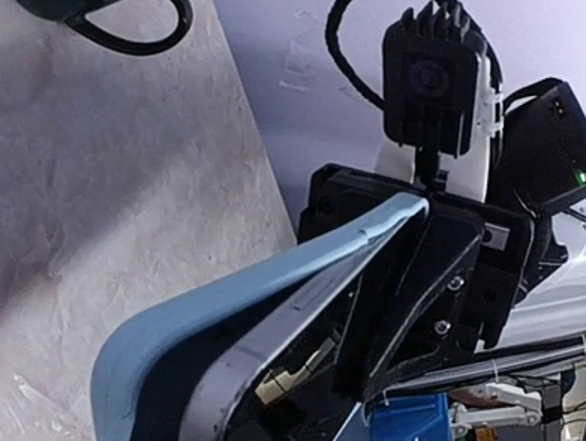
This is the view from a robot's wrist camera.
Guess how far pixel 129,137 is from the lens. 12.6 inches
What distance is pixel 83,363 from the camera at? 9.1 inches
How far off is pixel 510,30 from whoever took this picture? 22.2 inches
